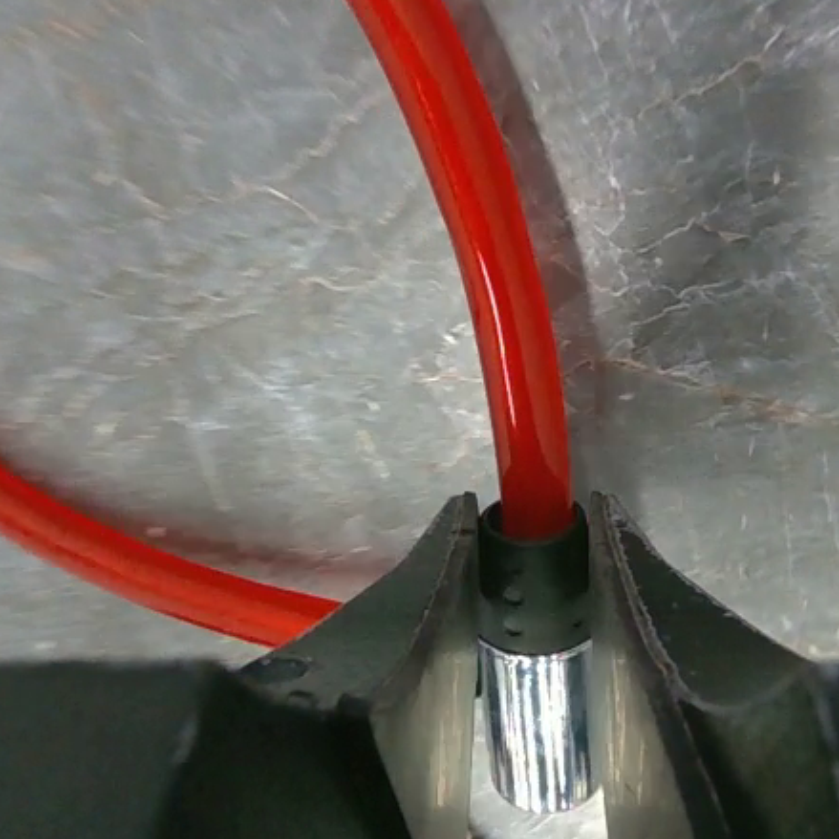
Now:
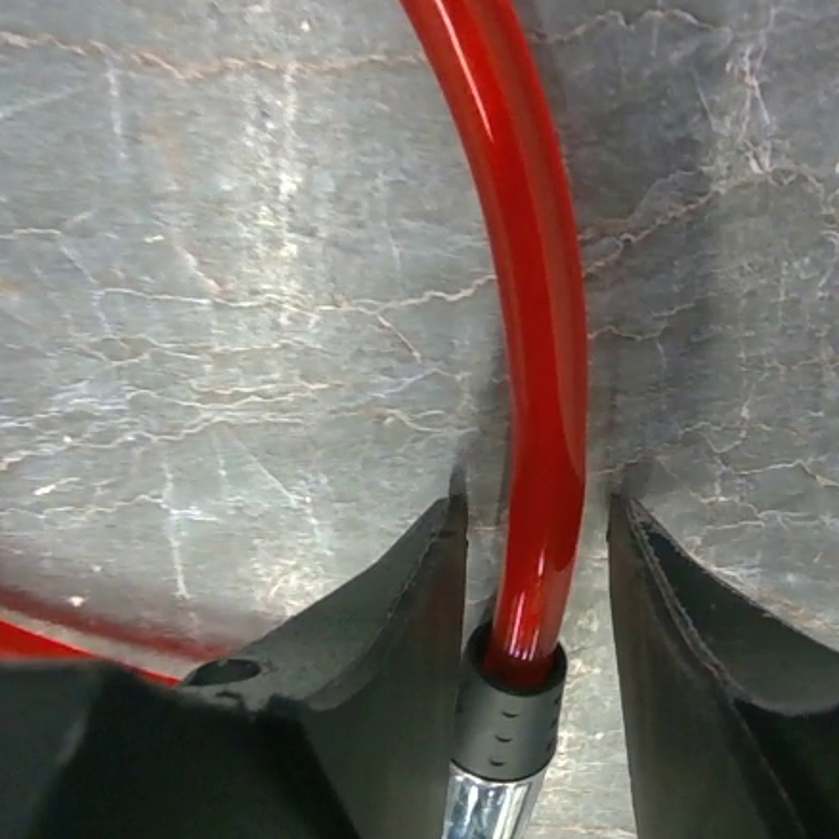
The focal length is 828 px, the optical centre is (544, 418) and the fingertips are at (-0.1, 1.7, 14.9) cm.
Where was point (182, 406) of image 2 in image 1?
[168, 322]
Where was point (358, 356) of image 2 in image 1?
[271, 233]
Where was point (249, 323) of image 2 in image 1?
[189, 231]
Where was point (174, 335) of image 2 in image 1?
[142, 259]
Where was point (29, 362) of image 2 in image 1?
[63, 315]
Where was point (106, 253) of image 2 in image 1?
[79, 202]
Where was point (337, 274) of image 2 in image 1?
[232, 161]
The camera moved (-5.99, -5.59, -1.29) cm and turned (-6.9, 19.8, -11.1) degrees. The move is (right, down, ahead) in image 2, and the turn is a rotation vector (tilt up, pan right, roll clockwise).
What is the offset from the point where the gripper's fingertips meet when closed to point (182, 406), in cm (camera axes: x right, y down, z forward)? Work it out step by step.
In image 1: (168, 322)
Lens distortion: small
Without the rotation = (168, 322) rotated by (6.9, -19.8, 11.1) degrees = (-233, 52)
Parallax in x = -233 − 182 = -415 px
Pixels from centre = -233 − 544 = -777 px
Depth = (focal length × move right − pixels from centre × move ahead) / parallax = (828 × (-5.99) − (-777) × (-1.29)) / (-415) = (-4959.72 − 1002.33) / (-415) = -5962.05 / (-415) = 14.4 cm
Right of the camera = (x − centre x) × depth / focal length = (182 − 544) × 14.4 / 828 = -6.3 cm
Down from the camera = (y − centre y) × depth / focal length = (406 − 418) × 14.4 / 828 = -0.2 cm
From the fingertips = (right, down, depth) − fingertips = (-6.3, -0.2, 14.4) − (-0.1, 1.7, 14.9) = (-6.2, -1.9, -0.5) cm
Would the fingertips close on that exact spot? no
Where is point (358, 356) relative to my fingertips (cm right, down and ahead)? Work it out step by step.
In image 1: (271, 233)
Lens distortion: small
Without the rotation = (271, 233) rotated by (6.9, -19.8, 11.1) degrees = (-58, -19)
Parallax in x = -58 − 358 = -416 px
Pixels from centre = -58 − 544 = -602 px
Depth = (focal length × move right − pixels from centre × move ahead) / parallax = (828 × (-5.99) − (-602) × (-1.29)) / (-416) = (-4959.72 − 776.58) / (-416) = -5736.3 / (-416) = 13.8 cm
Right of the camera = (x − centre x) × depth / focal length = (358 − 544) × 13.8 / 828 = -3.1 cm
Down from the camera = (y − centre y) × depth / focal length = (356 − 418) × 13.8 / 828 = -1.0 cm
From the fingertips = (right, down, depth) − fingertips = (-3.1, -1.0, 13.8) − (-0.1, 1.7, 14.9) = (-3.0, -2.7, -1.1) cm
Would the fingertips close on that exact spot? no
